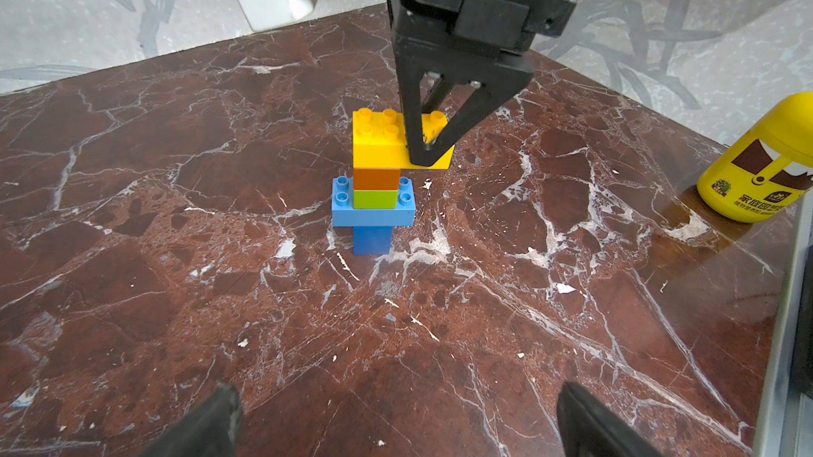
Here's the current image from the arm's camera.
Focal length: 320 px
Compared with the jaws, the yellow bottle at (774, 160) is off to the right.
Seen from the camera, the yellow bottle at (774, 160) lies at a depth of 31.0 cm.
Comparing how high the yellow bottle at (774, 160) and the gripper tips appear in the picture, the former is higher.
